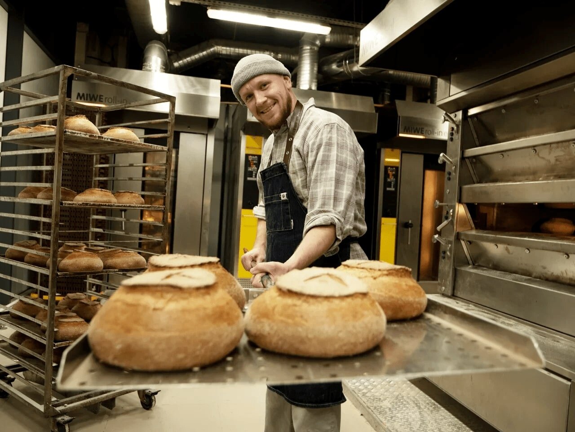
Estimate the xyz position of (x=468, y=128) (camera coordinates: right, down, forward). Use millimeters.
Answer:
(1013, -492, 2301)

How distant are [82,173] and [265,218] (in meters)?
3.00

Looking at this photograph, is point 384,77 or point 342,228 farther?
point 384,77

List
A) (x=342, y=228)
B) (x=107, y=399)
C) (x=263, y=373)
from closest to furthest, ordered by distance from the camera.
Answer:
(x=263, y=373), (x=342, y=228), (x=107, y=399)

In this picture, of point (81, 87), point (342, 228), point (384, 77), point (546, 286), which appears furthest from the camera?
point (384, 77)

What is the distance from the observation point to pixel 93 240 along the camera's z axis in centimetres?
315

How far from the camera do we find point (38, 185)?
6.79 feet

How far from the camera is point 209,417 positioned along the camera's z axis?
2.36 m

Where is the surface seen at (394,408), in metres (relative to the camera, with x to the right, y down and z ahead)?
(0.55, 0.99, 2.11)

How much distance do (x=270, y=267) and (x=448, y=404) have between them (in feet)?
5.04

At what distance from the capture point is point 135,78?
4082 millimetres

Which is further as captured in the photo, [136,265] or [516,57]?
[136,265]

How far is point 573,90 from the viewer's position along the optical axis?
66.3 inches

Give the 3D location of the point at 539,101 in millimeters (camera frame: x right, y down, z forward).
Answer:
(1145, -520, 1867)

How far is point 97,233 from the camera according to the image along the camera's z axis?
417cm

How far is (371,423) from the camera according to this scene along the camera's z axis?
215 cm

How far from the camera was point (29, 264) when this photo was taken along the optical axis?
2.21m

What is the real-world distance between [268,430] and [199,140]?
3.50 m

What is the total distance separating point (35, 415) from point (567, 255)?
9.15 feet

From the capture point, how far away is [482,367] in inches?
25.9

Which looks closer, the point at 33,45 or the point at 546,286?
the point at 546,286

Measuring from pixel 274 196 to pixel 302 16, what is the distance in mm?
2779

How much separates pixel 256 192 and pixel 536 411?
3.61 metres
